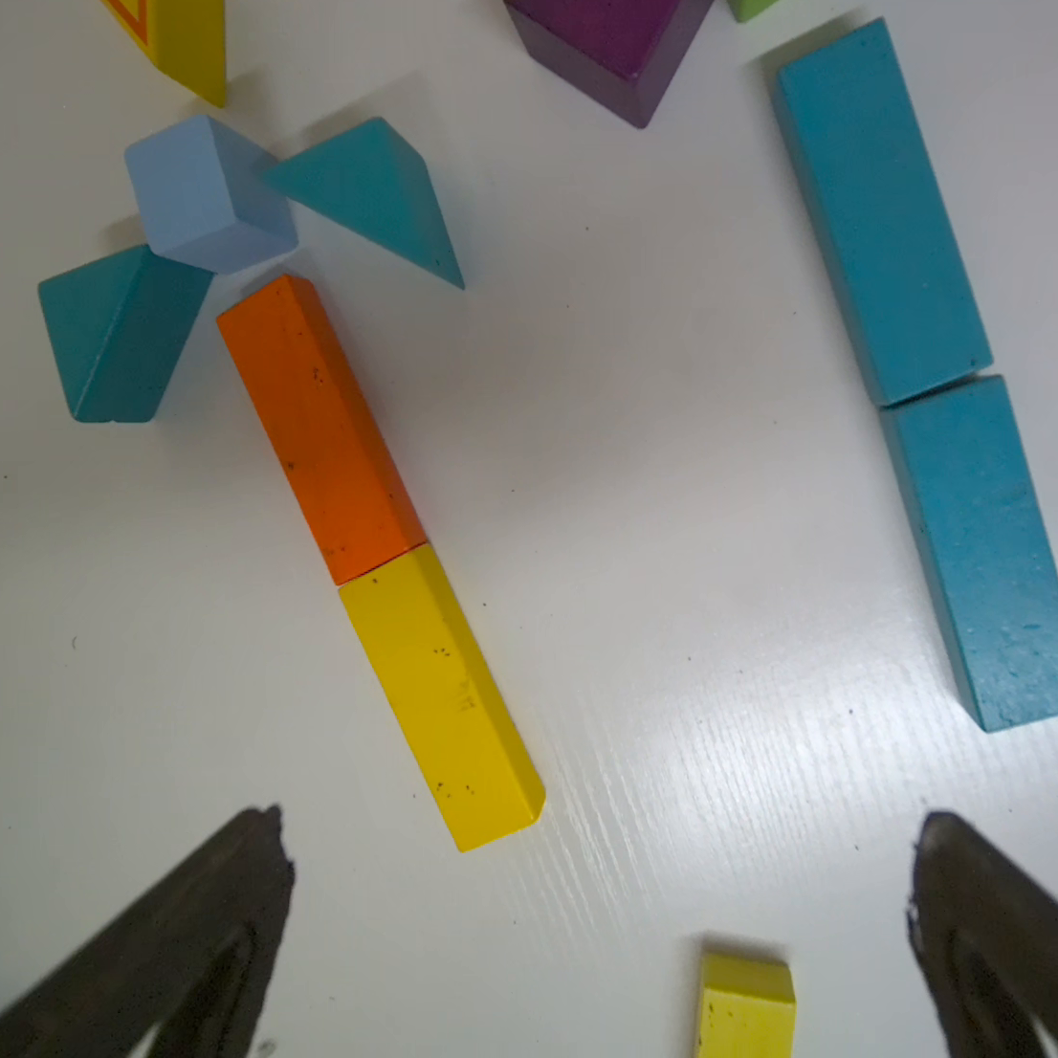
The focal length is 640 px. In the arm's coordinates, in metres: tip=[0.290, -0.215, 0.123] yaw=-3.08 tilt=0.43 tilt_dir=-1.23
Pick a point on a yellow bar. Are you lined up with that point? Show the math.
Yellow bar: at (405, 613)
Where the gripper would land: (643, 628)
Offset right in the picture ~ -0.075 m
Offset up in the picture ~ 0.006 m
Picture right, in the arm's axes = (cos(yaw), sin(yaw)) = (cos(-3.08), sin(-3.08)) = (-0.998, -0.062)
Picture up, in the arm's axes = (-sin(yaw), cos(yaw)) = (0.062, -0.998)
Move = offset right * picture right + offset up * picture up = -0.075 * (-0.998, -0.062) + 0.006 * (0.062, -0.998) = (0.075, -0.001) m
New position = tip + move = (0.290, -0.215) + (0.075, -0.001) = (0.365, -0.216) m
Length of the move = sqrt(0.075**2 + (-0.001)**2) = 0.075 m
Lined up (within 0.02 m)? 0.075 >= 0.02, so no
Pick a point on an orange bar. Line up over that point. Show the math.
Orange bar: at (277, 330)
Where the gripper would land: (643, 628)
Offset right in the picture ~ -0.113 m
Offset up in the picture ~ 0.089 m
Picture right, in the arm's axes = (cos(yaw), sin(yaw)) = (cos(-3.08), sin(-3.08)) = (-0.998, -0.062)
Picture up, in the arm's axes = (-sin(yaw), cos(yaw)) = (0.062, -0.998)
Move = offset right * picture right + offset up * picture up = -0.113 * (-0.998, -0.062) + 0.089 * (0.062, -0.998) = (0.118, -0.082) m
New position = tip + move = (0.290, -0.215) + (0.118, -0.082) = (0.408, -0.297) m
Length of the move = sqrt(0.118**2 + (-0.082)**2) = 0.144 m
Already lined up (within 0.02 m)? 0.144 >= 0.02, so no
